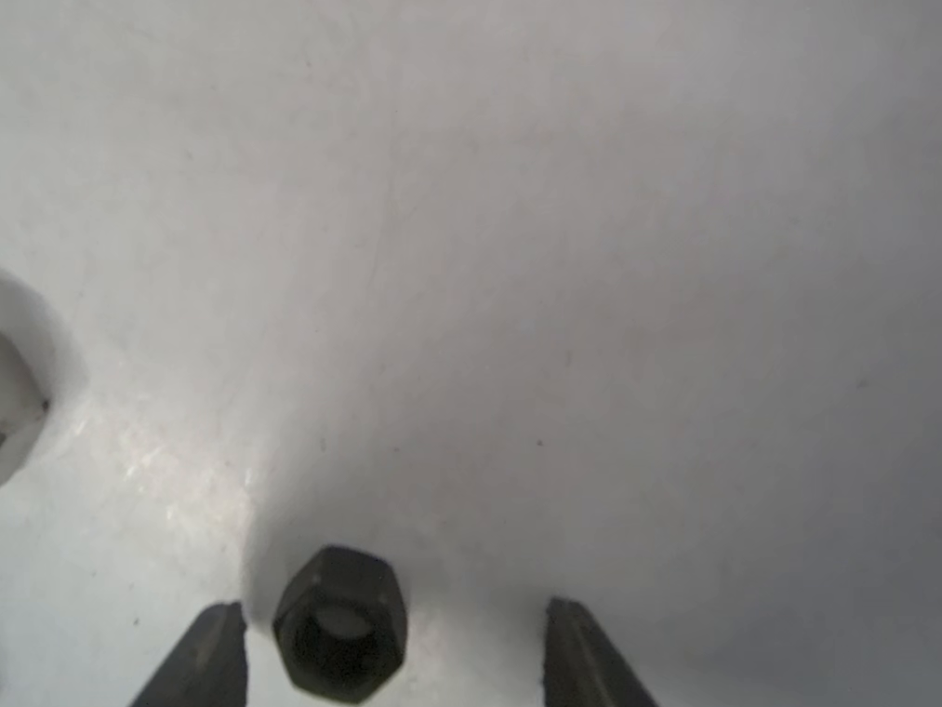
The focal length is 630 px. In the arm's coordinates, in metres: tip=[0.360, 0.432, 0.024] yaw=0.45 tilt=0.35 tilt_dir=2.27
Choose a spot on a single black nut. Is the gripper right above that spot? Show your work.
Single black nut: pixel (340, 622)
Where the gripper would land: (406, 638)
Offset right in the picture ≈ -0.010 m
Offset up in the picture ≈ 0.003 m
Picture right, in the arm's axes = (cos(yaw), sin(yaw)) = (cos(0.45), sin(0.45)) = (0.900, 0.435)
Picture up, in the arm's axes = (-sin(yaw), cos(yaw)) = (-0.435, 0.900)
Move = offset right × picture right + offset up × picture up = -0.010 × (0.900, 0.435) + 0.003 × (-0.435, 0.900) = (-0.010, -0.002) m
Goal = tip + move = (0.360, 0.432) + (-0.010, -0.002) = (0.350, 0.430) m
Length of the move = √((-0.010)² + (-0.002)²) = 0.010 m
Lined up (within 0.02 m)? 0.010 < 0.02, so yes
